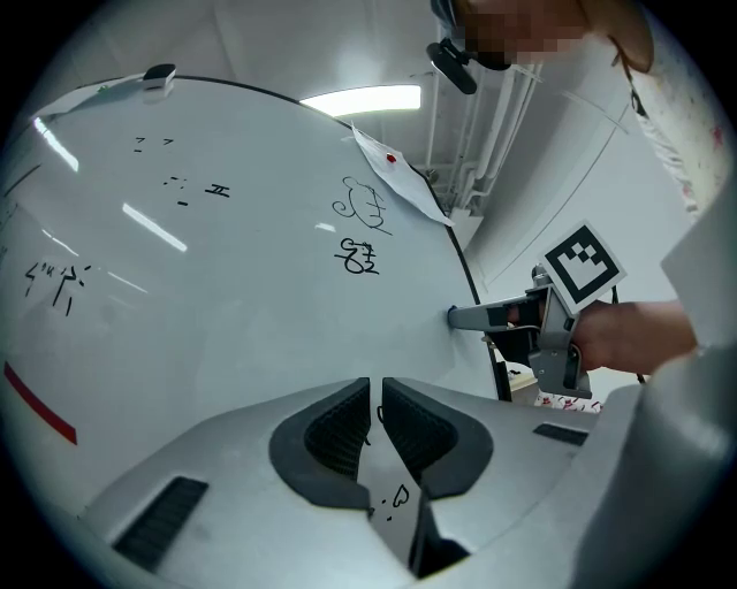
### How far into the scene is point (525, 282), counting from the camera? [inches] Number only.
67.3

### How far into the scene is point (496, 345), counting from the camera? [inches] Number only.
7.0

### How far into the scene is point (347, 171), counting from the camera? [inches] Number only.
9.3

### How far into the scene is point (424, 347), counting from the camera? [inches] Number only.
7.1

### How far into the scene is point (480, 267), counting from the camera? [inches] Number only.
101.9

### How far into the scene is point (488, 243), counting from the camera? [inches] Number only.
91.1

